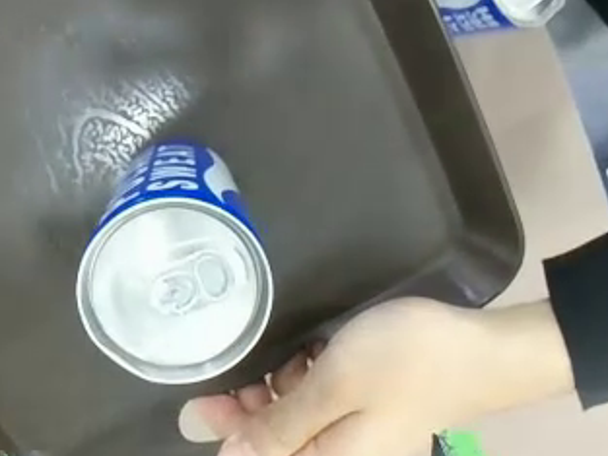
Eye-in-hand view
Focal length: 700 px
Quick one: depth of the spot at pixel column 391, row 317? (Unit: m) 0.289 metres.
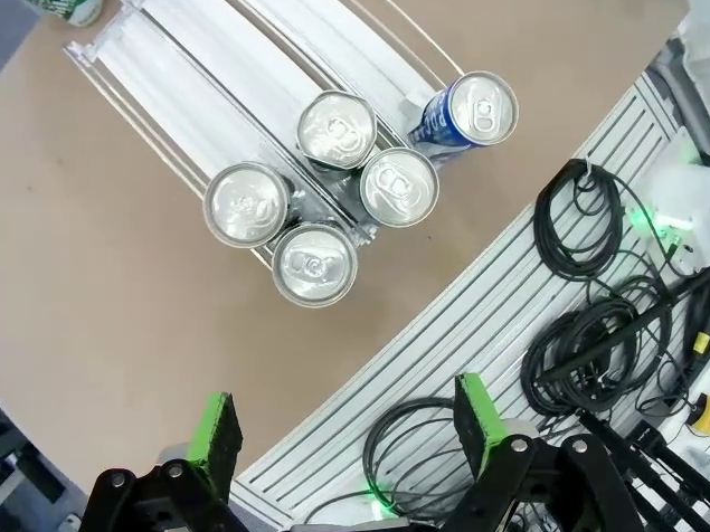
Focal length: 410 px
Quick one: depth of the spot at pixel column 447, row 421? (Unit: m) 0.601 metres.
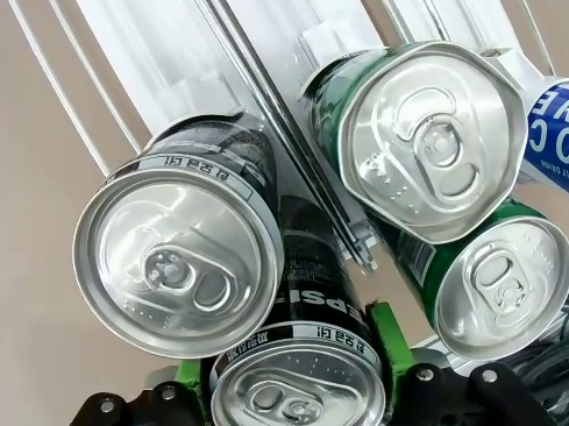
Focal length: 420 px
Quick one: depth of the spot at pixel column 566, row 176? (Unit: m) 0.143 metres.
